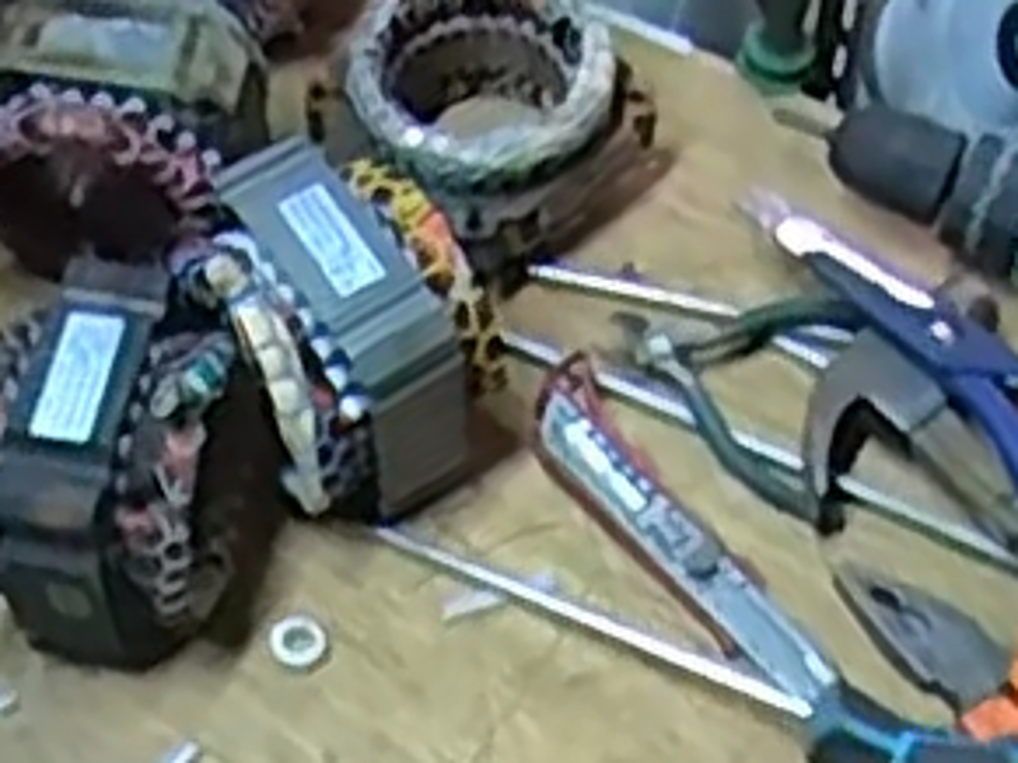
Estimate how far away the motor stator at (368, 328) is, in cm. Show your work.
Edge pixels: (283, 141), (429, 501)
Actual span ≈ 13.7 cm
Span in the image = √((429 - 283)² + (501 - 141)²) = 388 px
Focal length ≈ 2030 px
Distance from the camera = focal length × actual span / span in the image = 2030 × 13.7 / 388 = 71.7 cm
